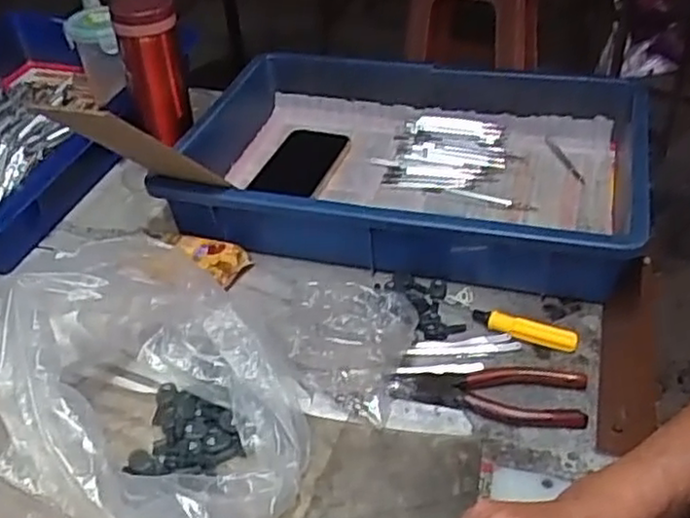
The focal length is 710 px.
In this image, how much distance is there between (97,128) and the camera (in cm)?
51.9

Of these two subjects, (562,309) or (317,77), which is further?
(317,77)

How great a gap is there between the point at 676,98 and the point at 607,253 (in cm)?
116.1

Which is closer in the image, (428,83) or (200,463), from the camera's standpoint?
(200,463)

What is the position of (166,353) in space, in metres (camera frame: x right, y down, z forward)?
(-0.133, 0.071, 0.535)

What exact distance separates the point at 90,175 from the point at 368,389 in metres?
0.405

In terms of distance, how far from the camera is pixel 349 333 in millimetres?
558

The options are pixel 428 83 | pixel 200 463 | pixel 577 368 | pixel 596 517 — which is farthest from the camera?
pixel 428 83

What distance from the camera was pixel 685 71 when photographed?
152.1 centimetres

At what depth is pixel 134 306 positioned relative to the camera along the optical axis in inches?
20.42

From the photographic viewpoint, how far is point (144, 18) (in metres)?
0.651

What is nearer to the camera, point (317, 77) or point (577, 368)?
point (577, 368)

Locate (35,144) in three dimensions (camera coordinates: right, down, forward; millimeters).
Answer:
(-305, -113, 704)

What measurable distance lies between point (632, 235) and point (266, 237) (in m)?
0.304

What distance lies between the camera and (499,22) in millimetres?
1484

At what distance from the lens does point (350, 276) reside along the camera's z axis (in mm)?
637

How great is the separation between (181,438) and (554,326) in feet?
0.942

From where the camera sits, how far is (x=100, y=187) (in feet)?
2.405

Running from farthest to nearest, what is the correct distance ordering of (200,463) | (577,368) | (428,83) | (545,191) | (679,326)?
(679,326), (428,83), (545,191), (577,368), (200,463)

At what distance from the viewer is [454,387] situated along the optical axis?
52.0 cm

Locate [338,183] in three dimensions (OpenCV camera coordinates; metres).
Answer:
(-0.007, -0.076, 0.718)

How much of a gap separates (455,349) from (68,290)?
0.285 meters

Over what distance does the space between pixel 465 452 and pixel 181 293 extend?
0.747 feet
